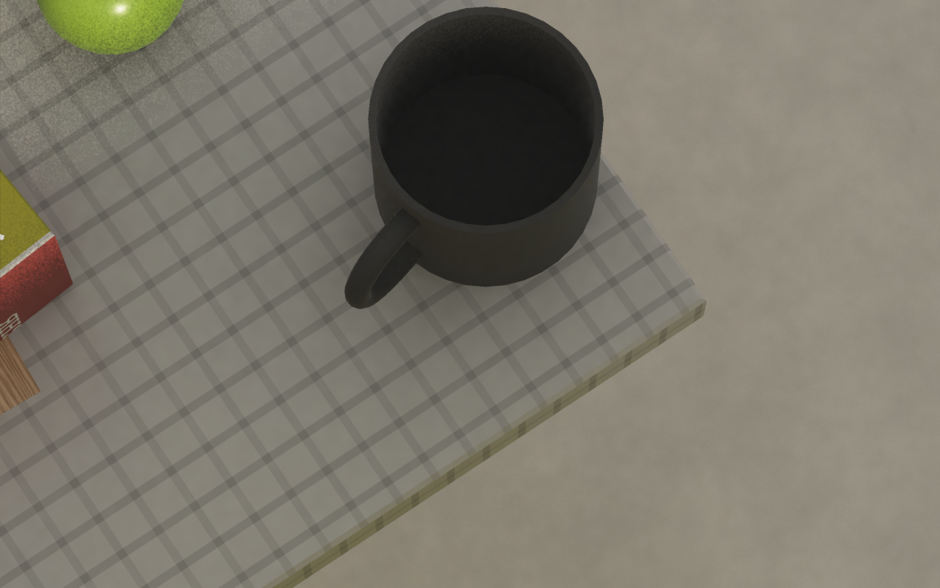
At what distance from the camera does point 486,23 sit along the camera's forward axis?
166.4 centimetres

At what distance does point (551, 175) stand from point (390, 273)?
0.080 meters

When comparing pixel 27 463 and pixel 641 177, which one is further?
pixel 641 177

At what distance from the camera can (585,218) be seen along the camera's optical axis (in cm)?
170.2

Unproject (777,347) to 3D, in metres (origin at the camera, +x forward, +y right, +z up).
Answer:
(2.443, 0.172, -0.030)

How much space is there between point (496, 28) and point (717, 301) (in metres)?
0.799

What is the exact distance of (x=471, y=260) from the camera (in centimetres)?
167.3

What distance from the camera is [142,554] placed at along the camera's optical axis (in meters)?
1.687

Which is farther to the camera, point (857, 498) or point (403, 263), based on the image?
point (857, 498)

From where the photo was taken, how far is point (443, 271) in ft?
5.581

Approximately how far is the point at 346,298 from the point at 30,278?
0.397ft

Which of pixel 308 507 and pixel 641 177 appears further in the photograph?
pixel 641 177

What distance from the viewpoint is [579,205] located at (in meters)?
1.663

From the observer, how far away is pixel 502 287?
1712 millimetres

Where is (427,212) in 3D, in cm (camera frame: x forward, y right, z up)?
(163.3, -1.6, 3.0)

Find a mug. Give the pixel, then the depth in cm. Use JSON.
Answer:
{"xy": [479, 152], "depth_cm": 172.1}

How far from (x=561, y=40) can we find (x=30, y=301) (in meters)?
0.231

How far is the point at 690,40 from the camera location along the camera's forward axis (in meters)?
2.486
